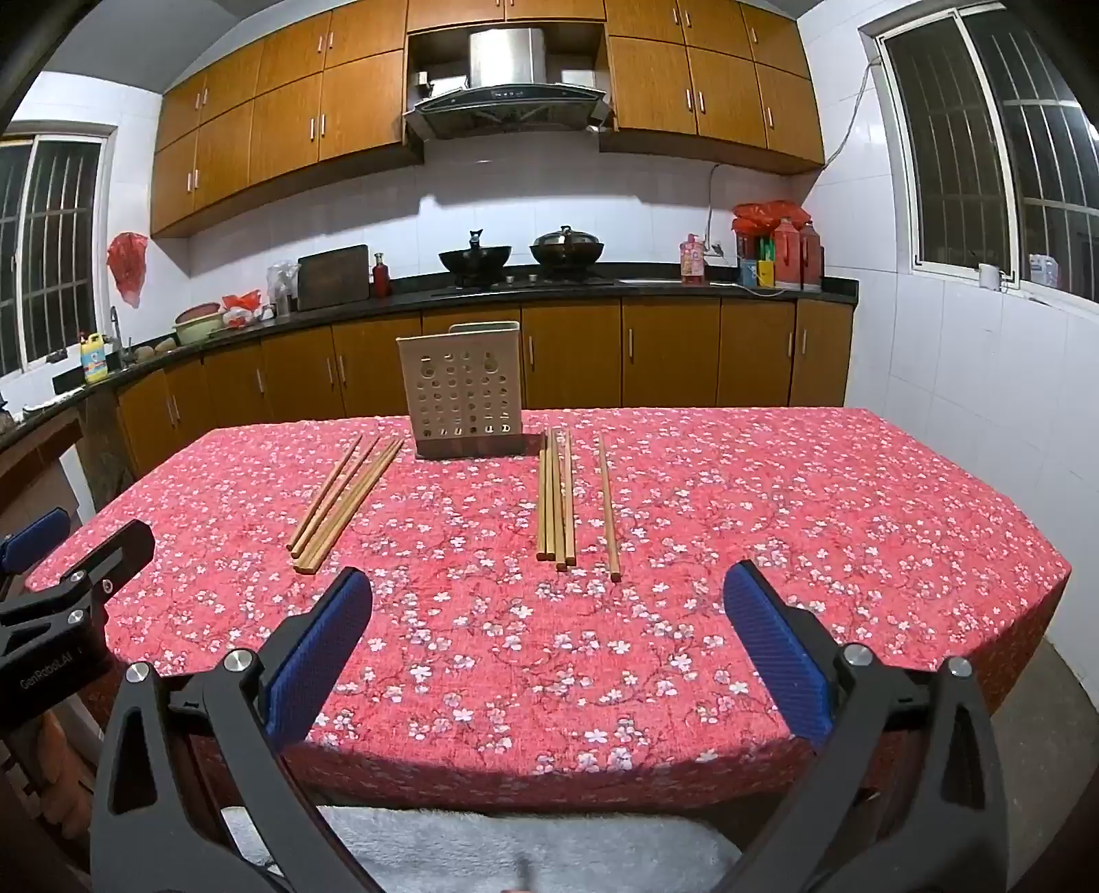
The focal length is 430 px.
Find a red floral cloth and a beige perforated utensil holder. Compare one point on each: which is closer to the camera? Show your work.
Red floral cloth: pixel (505, 680), depth ≈ 20.8 cm
Beige perforated utensil holder: pixel (463, 376), depth ≈ 44.2 cm
Comparison: 20.8 < 44.2
Closer: red floral cloth
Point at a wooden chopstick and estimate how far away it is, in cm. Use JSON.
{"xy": [349, 454], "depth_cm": 49.3}
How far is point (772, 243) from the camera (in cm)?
170.3
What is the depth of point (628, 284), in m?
1.56
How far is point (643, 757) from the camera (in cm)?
15.9
